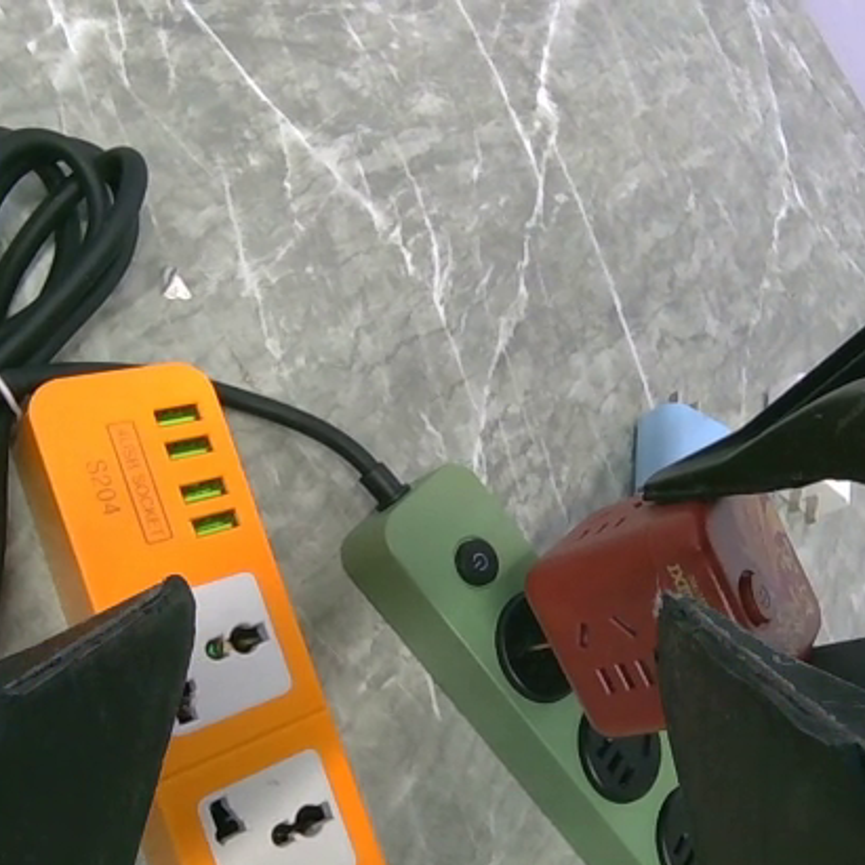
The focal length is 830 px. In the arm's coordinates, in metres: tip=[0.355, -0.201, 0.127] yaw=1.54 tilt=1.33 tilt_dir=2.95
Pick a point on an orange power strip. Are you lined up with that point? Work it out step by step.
Orange power strip: at (262, 853)
Spot straight below the gripper: (262, 681)
Gap right in the picture ≈ 0.004 m
Gap up in the picture ≈ -0.042 m
Picture right, in the arm's axes = (cos(yaw), sin(yaw)) = (cos(1.54), sin(1.54)) = (0.031, 1.000)
Picture up, in the arm's axes = (-sin(yaw), cos(yaw)) = (-1.000, 0.031)
Move = gap right × picture right + gap up × picture up = 0.004 × (0.031, 1.000) + (-0.042) × (-1.000, 0.031) = (0.042, 0.003) m
New position = tip + move = (0.355, -0.201) + (0.042, 0.003) = (0.397, -0.198) m
Length of the move = √(0.042² + 0.003²) = 0.042 m
Lined up (within 0.02 m)? 0.042 ≥ 0.02, so no
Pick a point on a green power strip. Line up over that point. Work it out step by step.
Green power strip: at (403, 556)
Spot straight below the gripper: (262, 681)
Gap right in the picture ≈ 0.041 m
Gap up in the picture ≈ 0.043 m
Picture right, in the arm's axes = (cos(yaw), sin(yaw)) = (cos(1.54), sin(1.54)) = (0.031, 1.000)
Picture up, in the arm's axes = (-sin(yaw), cos(yaw)) = (-1.000, 0.031)
Move = gap right × picture right + gap up × picture up = 0.041 × (0.031, 1.000) + 0.043 × (-1.000, 0.031) = (-0.042, 0.042) m
New position = tip + move = (0.355, -0.201) + (-0.042, 0.042) = (0.313, -0.159) m
Length of the move = √((-0.042)² + 0.042²) = 0.059 m
Lined up to begin with (within 0.02 m)? 0.059 ≥ 0.02, so no
